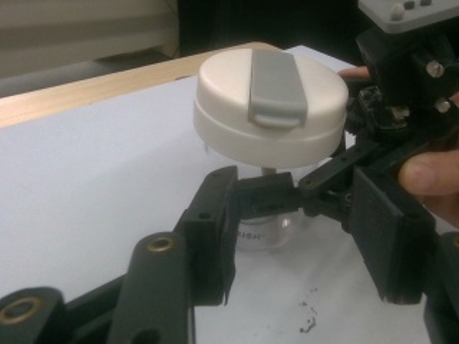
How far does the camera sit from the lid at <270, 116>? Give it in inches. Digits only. 5.3
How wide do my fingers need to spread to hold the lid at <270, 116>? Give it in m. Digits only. 0.074
